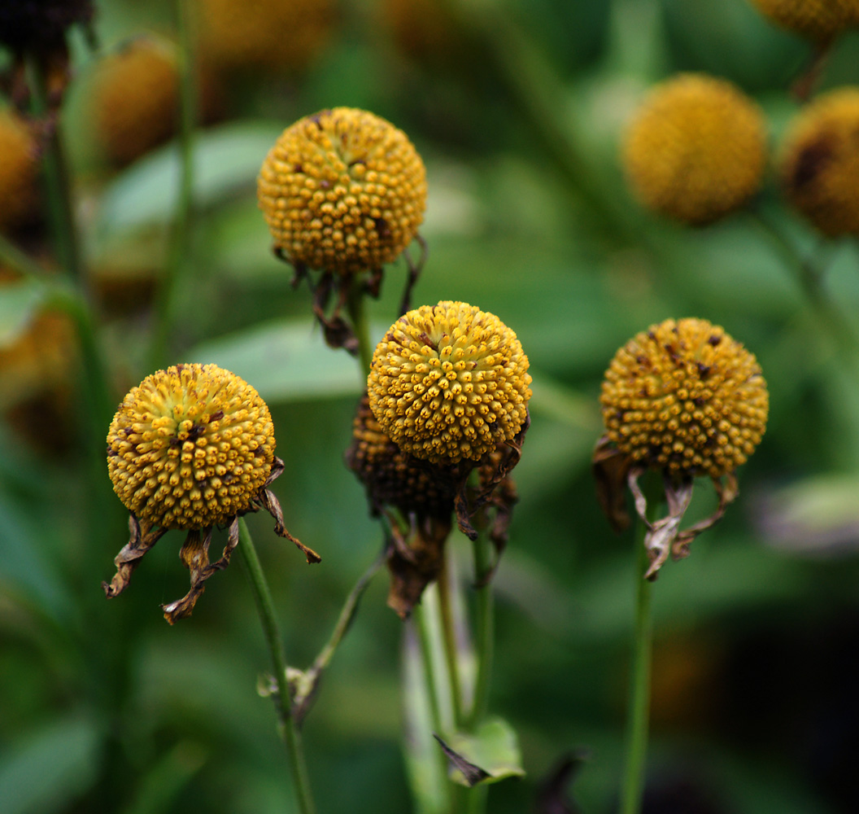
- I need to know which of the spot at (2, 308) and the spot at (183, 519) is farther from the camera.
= spot at (2, 308)
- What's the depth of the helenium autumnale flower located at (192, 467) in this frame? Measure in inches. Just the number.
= 5.0
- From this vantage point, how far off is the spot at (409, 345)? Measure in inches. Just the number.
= 5.0
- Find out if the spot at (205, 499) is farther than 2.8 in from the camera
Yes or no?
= Yes.
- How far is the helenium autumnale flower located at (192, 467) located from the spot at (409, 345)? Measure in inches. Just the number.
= 0.9
